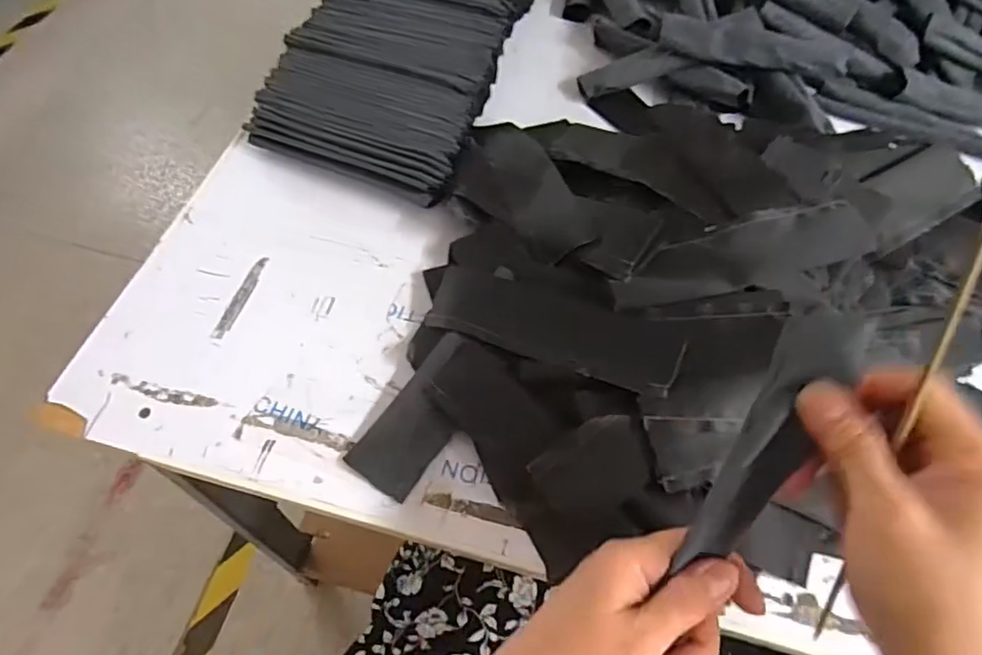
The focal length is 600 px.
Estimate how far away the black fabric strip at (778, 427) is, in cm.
28.8
